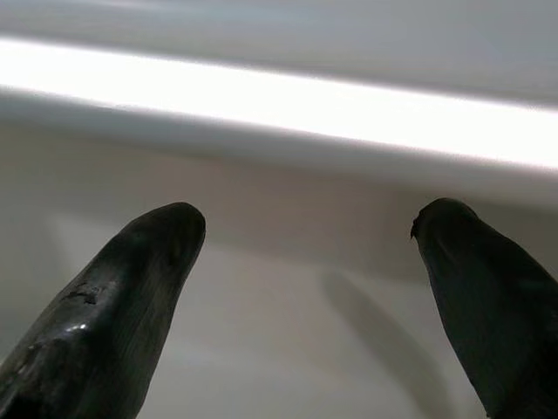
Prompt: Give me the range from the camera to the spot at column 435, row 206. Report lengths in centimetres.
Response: 9.0 cm.

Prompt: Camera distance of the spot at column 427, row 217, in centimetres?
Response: 9.0 cm.

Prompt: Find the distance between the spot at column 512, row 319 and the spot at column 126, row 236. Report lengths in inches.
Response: 2.9 in.

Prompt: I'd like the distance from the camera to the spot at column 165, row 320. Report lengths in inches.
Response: 3.1 in.

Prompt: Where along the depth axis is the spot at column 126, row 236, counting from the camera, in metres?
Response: 0.071 m.

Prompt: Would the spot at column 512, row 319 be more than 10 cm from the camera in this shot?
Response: No.

